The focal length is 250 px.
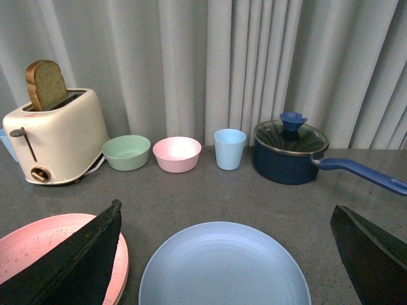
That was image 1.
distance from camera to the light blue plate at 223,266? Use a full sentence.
From where the picture was taken, the light blue plate at 223,266 is about 38.2 centimetres away.
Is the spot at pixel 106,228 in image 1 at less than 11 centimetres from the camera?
Yep
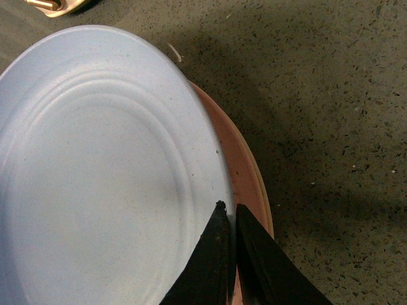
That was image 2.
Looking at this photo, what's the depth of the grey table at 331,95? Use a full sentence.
The depth of the grey table at 331,95 is 14.1 centimetres.
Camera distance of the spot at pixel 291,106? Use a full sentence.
The distance from the camera to the spot at pixel 291,106 is 15.1 centimetres.
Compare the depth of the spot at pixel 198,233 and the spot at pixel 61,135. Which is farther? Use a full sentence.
Comparing the spot at pixel 61,135 and the spot at pixel 198,233, the more distant object is the spot at pixel 61,135.
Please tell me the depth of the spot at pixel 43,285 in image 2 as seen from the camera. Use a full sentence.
The distance from the camera to the spot at pixel 43,285 in image 2 is 15.8 centimetres.
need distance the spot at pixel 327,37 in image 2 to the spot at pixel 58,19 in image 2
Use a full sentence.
The spot at pixel 327,37 in image 2 and the spot at pixel 58,19 in image 2 sit about 32.0 centimetres from each other.
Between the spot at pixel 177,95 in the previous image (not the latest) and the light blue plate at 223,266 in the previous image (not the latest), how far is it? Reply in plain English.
Straight-line distance, the light blue plate at 223,266 in the previous image (not the latest) to the spot at pixel 177,95 in the previous image (not the latest): 41.6 centimetres.
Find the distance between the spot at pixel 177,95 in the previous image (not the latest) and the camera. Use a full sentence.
The range from the camera to the spot at pixel 177,95 in the previous image (not the latest) is 63.1 centimetres.
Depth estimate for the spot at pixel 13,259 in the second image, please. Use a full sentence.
The estimated depth of the spot at pixel 13,259 in the second image from the camera is 17.2 centimetres.
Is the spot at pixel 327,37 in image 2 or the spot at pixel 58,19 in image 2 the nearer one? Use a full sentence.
Checking the spot at pixel 327,37 in image 2 against the spot at pixel 58,19 in image 2, the one with less depth is the spot at pixel 327,37 in image 2.
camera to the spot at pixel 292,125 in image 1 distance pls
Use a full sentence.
The spot at pixel 292,125 in image 1 appears at a camera distance of 54.3 centimetres.
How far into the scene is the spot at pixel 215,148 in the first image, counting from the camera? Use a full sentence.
The spot at pixel 215,148 in the first image lies at roughly 60.1 centimetres from the camera.
